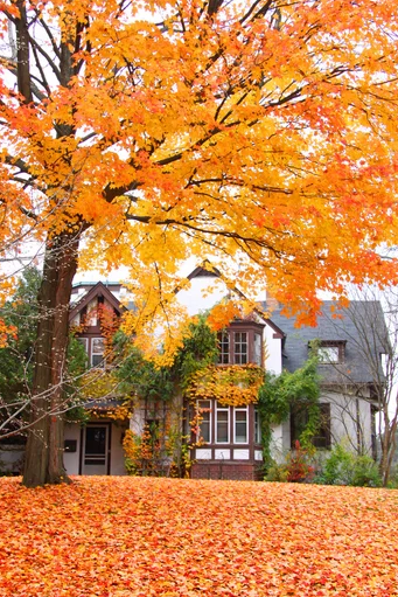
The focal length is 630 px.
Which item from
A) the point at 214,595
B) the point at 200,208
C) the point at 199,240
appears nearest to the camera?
the point at 214,595

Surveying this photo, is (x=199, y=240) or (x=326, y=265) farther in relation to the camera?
(x=199, y=240)

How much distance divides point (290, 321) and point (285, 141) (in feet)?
56.5

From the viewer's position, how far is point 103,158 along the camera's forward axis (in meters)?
8.62

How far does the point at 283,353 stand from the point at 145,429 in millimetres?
6234

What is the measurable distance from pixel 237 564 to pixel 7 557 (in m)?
2.52

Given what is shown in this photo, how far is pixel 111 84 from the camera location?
8.30 meters

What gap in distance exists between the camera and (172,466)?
21.1m

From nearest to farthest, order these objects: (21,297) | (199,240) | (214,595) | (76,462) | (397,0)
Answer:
1. (214,595)
2. (397,0)
3. (199,240)
4. (21,297)
5. (76,462)

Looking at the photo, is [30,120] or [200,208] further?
[200,208]

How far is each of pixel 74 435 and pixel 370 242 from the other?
16622 mm

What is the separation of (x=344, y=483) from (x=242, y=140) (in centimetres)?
1351

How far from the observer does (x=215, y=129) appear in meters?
8.68

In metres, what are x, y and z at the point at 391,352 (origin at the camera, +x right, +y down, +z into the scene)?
(6.29, 1.76, 20.63)

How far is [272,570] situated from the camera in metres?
6.99

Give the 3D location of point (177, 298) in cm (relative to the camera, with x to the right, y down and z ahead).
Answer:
(-80, 0, 2388)

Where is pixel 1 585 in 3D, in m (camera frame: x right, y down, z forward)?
(-1.87, 2.73, 5.89)

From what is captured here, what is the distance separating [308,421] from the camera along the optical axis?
73.1 feet

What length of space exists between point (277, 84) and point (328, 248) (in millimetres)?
2755

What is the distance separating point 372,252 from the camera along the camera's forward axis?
29.9 feet

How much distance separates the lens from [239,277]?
1203cm

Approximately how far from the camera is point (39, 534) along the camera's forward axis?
7540mm

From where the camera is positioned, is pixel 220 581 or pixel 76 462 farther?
pixel 76 462
